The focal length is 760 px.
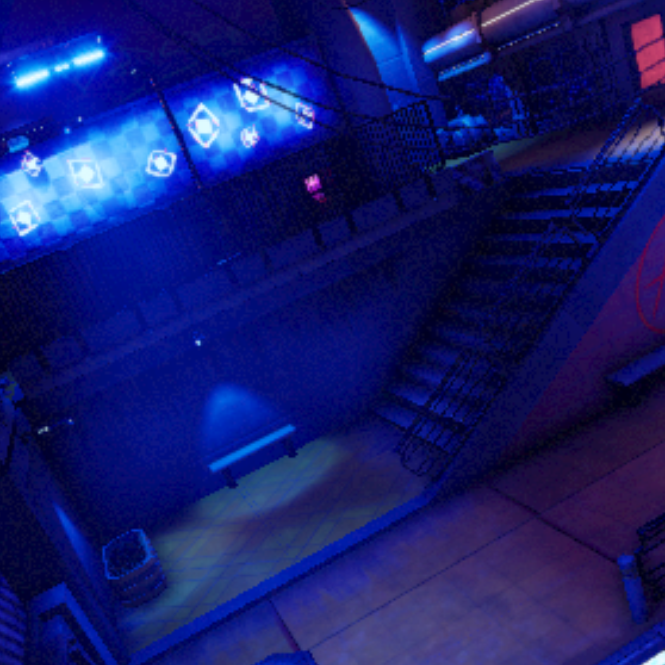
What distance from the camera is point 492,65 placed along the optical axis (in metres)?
32.3

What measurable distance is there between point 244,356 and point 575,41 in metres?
15.9

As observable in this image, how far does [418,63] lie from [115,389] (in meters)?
21.6

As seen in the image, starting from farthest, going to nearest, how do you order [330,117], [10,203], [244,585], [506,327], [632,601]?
[330,117], [10,203], [506,327], [244,585], [632,601]

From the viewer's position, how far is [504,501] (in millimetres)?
14424

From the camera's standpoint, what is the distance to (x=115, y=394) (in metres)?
19.4

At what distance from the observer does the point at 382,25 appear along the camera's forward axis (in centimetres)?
3444

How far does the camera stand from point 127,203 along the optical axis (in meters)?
25.4

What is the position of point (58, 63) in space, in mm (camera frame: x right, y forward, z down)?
(-2066, 6498, -1965)

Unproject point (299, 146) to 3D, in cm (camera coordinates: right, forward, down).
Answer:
(-99, 2699, -583)

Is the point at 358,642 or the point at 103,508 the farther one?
the point at 103,508

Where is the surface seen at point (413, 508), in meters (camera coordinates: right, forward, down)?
(1.70, 15.28, 3.70)

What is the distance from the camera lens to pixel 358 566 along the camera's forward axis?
46.7 feet

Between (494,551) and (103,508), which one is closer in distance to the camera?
(494,551)

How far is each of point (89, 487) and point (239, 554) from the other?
5156mm

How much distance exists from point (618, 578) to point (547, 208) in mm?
11892

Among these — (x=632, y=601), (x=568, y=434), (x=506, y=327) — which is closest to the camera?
(x=632, y=601)

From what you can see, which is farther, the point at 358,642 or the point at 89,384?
the point at 89,384

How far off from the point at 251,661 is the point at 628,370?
32.4 feet

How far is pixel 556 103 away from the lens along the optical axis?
97.3ft

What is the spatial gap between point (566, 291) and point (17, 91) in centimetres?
1762

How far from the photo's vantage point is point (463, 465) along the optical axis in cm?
1549

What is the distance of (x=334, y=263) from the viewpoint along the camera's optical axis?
68.6ft
